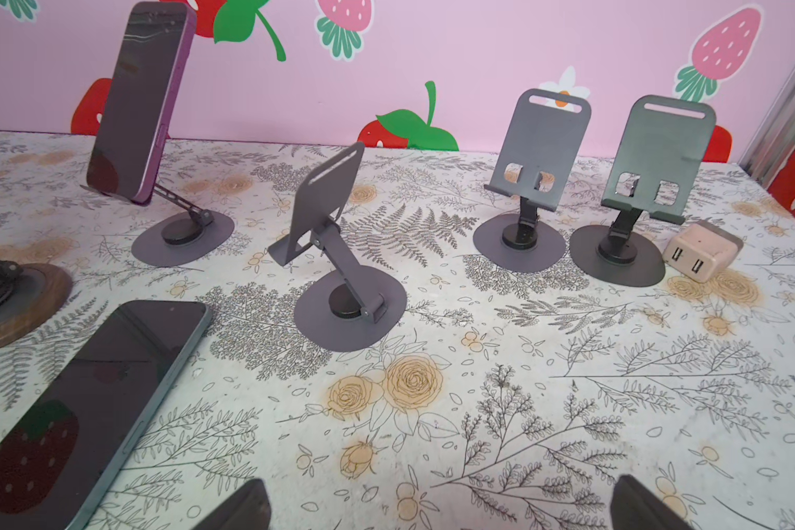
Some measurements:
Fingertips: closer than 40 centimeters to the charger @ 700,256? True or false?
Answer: True.
